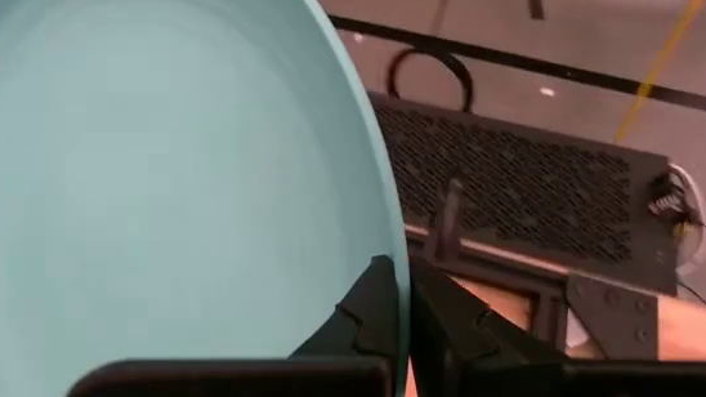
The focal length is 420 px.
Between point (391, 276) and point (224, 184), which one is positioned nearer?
point (391, 276)

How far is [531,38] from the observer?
5.353 ft

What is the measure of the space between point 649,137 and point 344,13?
1.28 metres

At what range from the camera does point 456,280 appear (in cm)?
30.8

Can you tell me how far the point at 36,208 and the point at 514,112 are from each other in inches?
60.07

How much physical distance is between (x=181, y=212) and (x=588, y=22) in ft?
6.37

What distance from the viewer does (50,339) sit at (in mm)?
152

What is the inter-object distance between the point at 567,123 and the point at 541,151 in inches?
44.38

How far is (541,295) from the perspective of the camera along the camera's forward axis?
28.8 centimetres

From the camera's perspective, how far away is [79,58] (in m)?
0.14

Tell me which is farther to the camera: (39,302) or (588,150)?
(588,150)

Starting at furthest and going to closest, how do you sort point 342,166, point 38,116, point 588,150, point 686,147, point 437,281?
point 686,147
point 588,150
point 38,116
point 342,166
point 437,281

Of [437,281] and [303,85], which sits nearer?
[437,281]

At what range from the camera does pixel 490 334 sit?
0.206 feet

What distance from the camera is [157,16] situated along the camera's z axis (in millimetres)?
131

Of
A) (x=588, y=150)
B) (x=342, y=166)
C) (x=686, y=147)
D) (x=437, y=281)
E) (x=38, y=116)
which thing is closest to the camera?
(x=437, y=281)

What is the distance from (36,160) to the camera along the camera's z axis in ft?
0.48

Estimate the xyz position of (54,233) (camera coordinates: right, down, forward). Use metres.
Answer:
(-0.108, 0.013, 0.149)

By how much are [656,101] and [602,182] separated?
1.29 m

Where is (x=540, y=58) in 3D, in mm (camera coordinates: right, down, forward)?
(716, -534, 1578)

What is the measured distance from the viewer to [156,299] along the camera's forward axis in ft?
0.48

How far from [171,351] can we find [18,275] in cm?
6.5

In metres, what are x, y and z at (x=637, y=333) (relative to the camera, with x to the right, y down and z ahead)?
(0.187, 0.088, 0.268)
